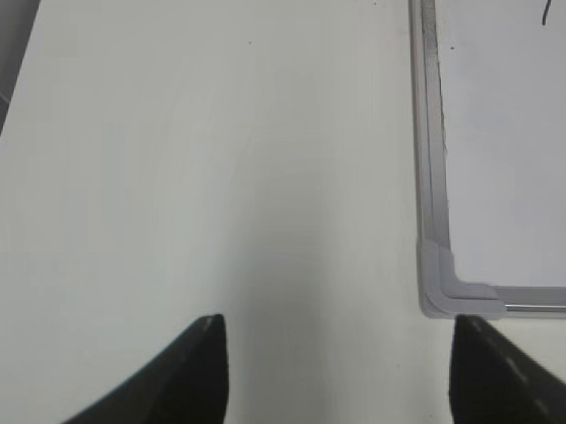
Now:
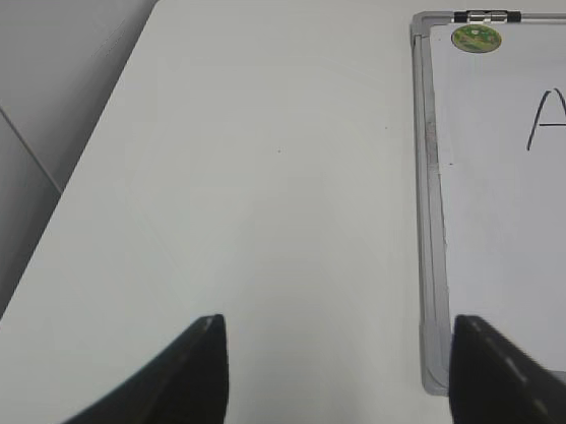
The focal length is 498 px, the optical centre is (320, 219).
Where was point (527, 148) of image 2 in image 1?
[543, 22]
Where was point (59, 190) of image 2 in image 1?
[7, 101]
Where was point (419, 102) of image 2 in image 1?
out of view
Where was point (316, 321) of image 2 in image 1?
[303, 246]
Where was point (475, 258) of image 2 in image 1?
[478, 164]
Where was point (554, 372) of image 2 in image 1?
[562, 288]
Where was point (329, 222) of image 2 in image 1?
[313, 129]
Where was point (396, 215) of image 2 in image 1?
[389, 116]
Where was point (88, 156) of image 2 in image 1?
[27, 61]
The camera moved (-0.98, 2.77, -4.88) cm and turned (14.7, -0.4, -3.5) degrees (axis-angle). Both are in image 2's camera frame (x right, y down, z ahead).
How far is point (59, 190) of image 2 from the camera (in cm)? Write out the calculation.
Match in image 1: (7, 101)
Lens distortion: small
With the camera's turn undone = (7, 101) rotated by (-14.7, 0.4, 3.5) degrees = (25, 213)
Parallax in x = 25 - 59 = -34 px
Pixels from centre = 25 - 320 = -295 px
Depth = (focal length · move right - pixels from centre · move ahead) / parallax = (498 · (-0.98) - (-295) · (-4.88)) / (-34) = (-488.04 - 1439.6) / (-34) = -1927.64 / (-34) = 56.7 cm
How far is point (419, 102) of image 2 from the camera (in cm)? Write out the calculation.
Match in image 1: out of view, so can't triangulate
Depth ≈ 51.6 cm
